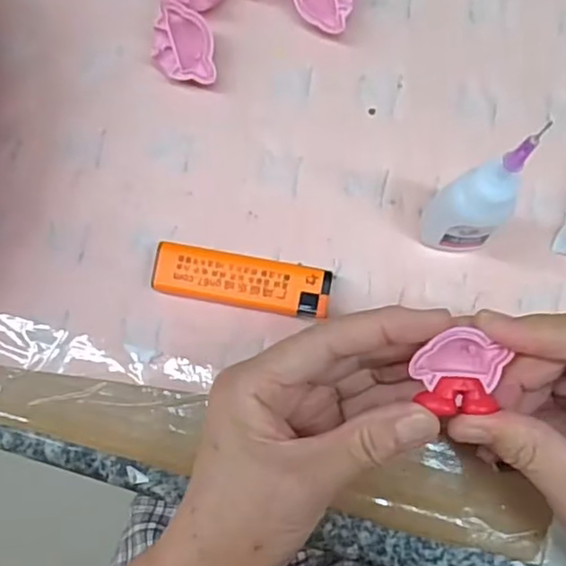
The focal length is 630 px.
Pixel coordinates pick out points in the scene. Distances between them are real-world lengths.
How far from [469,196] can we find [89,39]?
0.200 m

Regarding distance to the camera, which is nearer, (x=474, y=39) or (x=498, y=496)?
(x=498, y=496)

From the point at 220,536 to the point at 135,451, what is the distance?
80mm

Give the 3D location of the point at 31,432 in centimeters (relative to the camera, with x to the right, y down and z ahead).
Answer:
(-12.0, 7.2, 29.2)

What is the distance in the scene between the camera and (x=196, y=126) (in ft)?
1.035

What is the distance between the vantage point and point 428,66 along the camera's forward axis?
1.049 ft

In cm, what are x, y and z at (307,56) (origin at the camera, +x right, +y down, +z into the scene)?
(1.1, -10.6, 32.1)

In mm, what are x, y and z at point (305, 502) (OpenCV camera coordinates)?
(8, 79, 218)

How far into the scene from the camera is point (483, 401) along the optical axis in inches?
9.03

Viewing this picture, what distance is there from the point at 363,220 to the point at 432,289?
0.150 feet

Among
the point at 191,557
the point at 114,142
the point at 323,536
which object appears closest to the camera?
the point at 191,557

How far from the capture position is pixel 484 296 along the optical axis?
0.295 meters

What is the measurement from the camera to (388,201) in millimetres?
306

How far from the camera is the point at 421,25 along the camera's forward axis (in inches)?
12.76

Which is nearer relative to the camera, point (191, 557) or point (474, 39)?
point (191, 557)

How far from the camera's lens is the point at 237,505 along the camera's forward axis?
222 mm

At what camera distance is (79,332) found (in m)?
0.295

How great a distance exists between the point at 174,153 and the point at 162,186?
0.056 feet

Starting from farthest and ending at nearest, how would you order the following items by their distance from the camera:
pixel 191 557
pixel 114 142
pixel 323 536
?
1. pixel 114 142
2. pixel 323 536
3. pixel 191 557

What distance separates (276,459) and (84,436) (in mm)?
114

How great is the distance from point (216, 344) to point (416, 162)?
0.128m

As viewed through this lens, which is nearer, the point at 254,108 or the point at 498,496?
the point at 498,496

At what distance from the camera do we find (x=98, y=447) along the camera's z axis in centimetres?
28.6
